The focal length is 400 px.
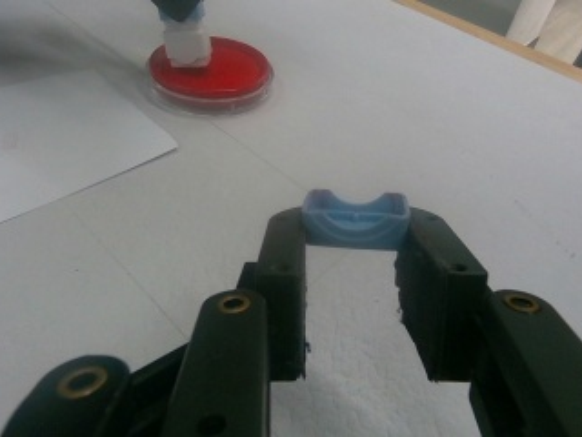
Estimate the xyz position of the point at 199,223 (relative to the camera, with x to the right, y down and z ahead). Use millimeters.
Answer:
(-42, 2, 185)

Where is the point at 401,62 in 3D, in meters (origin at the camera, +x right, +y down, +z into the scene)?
(0.091, -0.129, 0.321)

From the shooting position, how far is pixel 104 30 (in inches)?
11.95

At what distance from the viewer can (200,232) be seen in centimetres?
18.1

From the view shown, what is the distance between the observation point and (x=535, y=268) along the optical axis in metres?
0.184

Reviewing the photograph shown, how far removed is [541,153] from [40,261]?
0.939 ft

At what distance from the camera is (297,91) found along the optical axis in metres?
0.272

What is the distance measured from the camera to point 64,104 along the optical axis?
0.236 m

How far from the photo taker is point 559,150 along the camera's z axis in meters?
0.257

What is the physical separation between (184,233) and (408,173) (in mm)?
127

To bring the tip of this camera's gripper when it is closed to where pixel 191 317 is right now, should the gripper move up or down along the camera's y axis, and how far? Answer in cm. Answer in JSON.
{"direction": "down", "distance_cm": 3.1}

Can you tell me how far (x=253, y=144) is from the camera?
22.8cm

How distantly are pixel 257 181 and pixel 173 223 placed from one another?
0.158ft

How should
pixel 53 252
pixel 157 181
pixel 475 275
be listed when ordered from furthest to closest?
pixel 157 181 → pixel 53 252 → pixel 475 275

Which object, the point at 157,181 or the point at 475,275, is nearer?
the point at 475,275

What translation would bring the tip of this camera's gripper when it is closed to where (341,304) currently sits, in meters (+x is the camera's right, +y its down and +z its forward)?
(0.004, 0.029, 0.050)

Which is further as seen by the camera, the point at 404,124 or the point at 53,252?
the point at 404,124

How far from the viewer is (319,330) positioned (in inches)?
6.02

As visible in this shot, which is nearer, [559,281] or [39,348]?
[39,348]

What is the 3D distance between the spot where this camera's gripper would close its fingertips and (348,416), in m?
0.064

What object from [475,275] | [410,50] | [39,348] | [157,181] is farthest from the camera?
[410,50]

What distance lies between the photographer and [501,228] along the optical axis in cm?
20.0

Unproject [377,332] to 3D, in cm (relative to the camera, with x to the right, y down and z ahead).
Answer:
(3.4, 4.5, 15.4)

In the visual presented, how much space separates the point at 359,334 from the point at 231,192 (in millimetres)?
94

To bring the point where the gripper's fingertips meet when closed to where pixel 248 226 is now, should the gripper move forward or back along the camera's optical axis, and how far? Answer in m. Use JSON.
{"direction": "forward", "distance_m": 0.074}

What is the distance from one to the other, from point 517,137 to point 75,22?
334 millimetres

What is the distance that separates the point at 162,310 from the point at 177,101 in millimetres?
137
